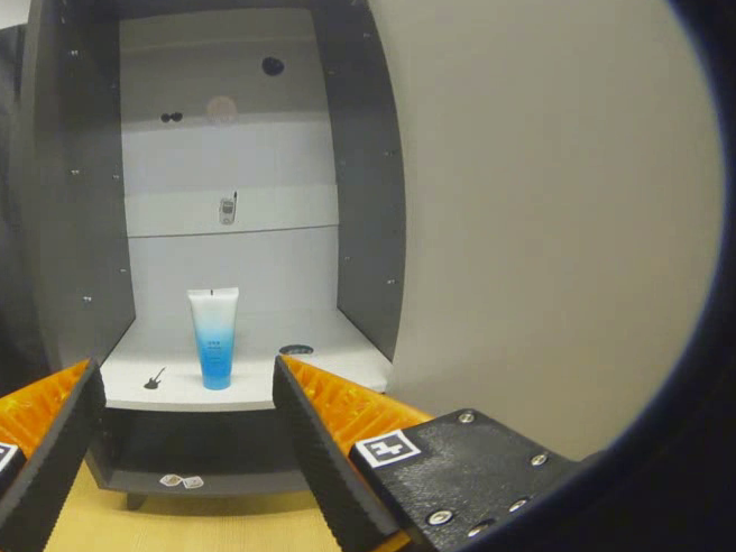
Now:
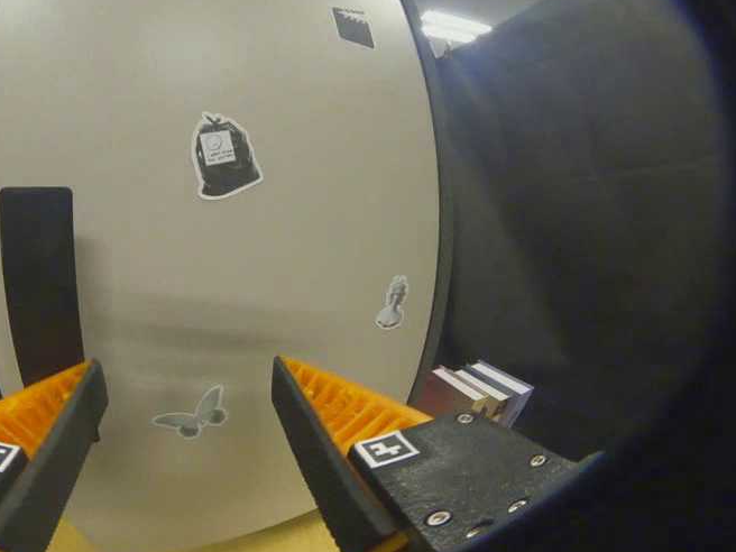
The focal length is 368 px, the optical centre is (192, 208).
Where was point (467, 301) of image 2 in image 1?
hidden
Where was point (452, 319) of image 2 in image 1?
hidden
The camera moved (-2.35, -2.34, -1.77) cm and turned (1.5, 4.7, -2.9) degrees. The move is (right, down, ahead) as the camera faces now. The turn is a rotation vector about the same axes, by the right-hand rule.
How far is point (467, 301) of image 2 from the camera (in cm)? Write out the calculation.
Same point in image 1: hidden, so can't triangulate
Depth ≈ 80.3 cm
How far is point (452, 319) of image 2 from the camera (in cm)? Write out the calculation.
Same point in image 1: hidden, so can't triangulate
Depth ≈ 83.4 cm
